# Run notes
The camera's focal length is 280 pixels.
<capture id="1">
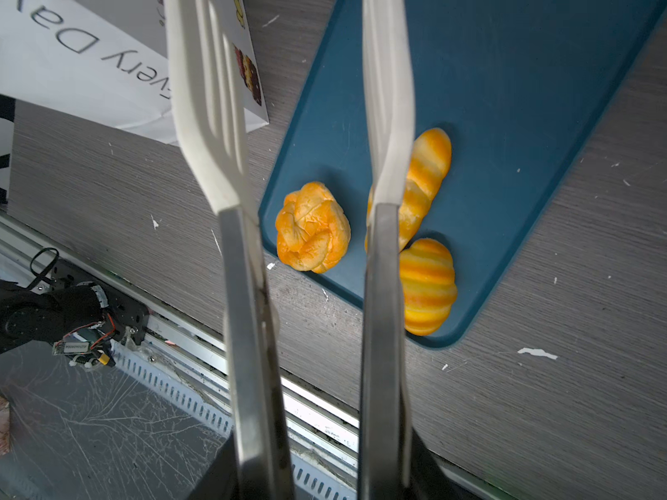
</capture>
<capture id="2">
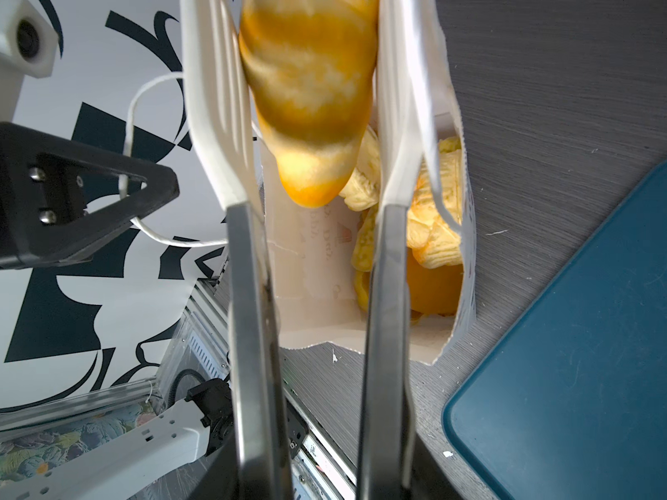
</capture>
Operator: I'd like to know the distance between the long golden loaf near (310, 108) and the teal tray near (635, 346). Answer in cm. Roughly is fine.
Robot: approx. 38 centimetres
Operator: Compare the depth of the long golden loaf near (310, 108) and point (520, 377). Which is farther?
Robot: point (520, 377)
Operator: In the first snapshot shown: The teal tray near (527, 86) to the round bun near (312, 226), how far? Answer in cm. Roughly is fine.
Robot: approx. 24 centimetres
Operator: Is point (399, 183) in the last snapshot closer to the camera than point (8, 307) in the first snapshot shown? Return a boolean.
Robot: true
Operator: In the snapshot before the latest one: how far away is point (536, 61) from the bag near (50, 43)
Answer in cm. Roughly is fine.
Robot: approx. 37 centimetres
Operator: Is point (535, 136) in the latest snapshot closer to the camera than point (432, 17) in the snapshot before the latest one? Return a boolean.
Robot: false
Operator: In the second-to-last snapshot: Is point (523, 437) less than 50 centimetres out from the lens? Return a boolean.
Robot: true
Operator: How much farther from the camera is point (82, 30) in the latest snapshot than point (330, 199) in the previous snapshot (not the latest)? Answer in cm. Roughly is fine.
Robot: 7 centimetres
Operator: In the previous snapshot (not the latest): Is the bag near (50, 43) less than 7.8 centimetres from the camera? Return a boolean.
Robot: false
